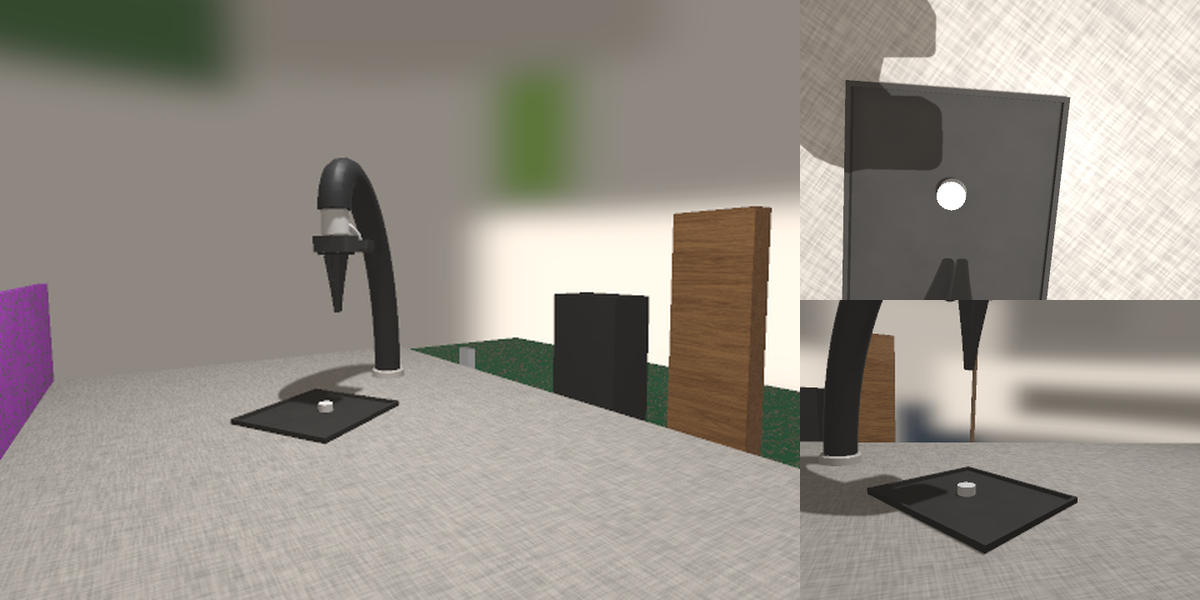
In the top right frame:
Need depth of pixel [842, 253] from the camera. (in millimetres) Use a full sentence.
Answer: Pixel [842, 253] has a depth from the camera of 347 mm.
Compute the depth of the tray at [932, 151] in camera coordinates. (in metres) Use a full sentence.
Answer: The z-distance from the camera to the tray at [932, 151] is 0.344 m.
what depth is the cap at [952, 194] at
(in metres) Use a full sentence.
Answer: The range from the camera to the cap at [952, 194] is 0.336 m.
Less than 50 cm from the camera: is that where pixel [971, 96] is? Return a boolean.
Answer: True
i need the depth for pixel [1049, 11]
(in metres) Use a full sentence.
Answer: Along the camera's viewing axis, pixel [1049, 11] is 0.334 m out.
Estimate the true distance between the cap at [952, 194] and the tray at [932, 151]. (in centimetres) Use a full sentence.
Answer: The cap at [952, 194] and the tray at [932, 151] sit about 5.4 cm from each other.
